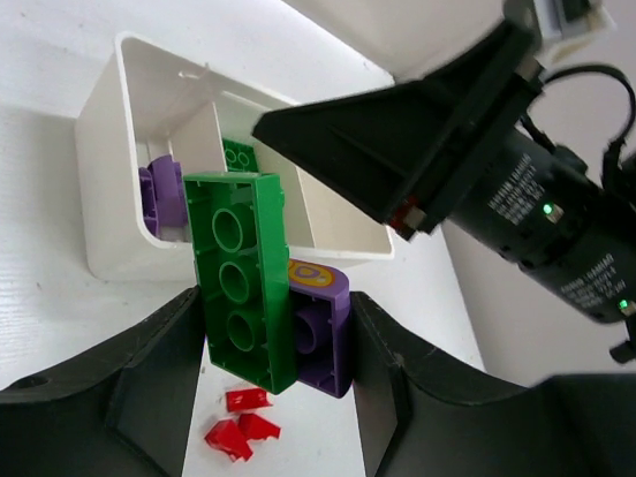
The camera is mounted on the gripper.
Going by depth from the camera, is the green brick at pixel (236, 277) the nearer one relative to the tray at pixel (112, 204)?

Yep

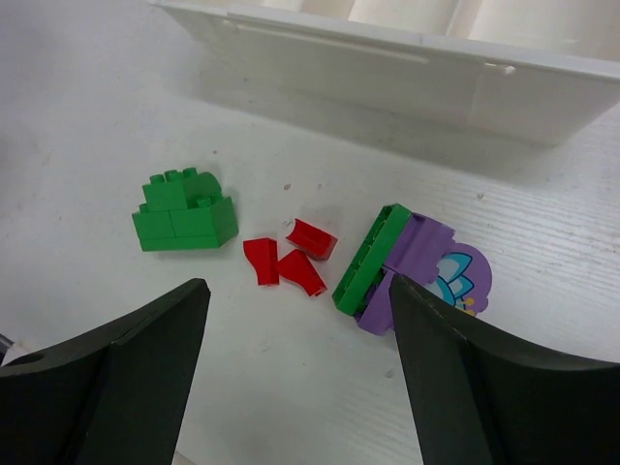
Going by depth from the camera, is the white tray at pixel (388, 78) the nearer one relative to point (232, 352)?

Yep

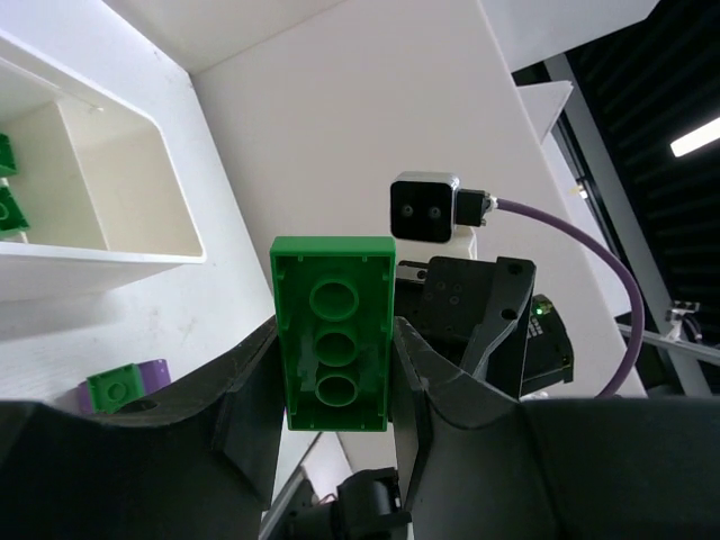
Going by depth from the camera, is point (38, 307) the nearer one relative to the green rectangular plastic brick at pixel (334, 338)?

Nope

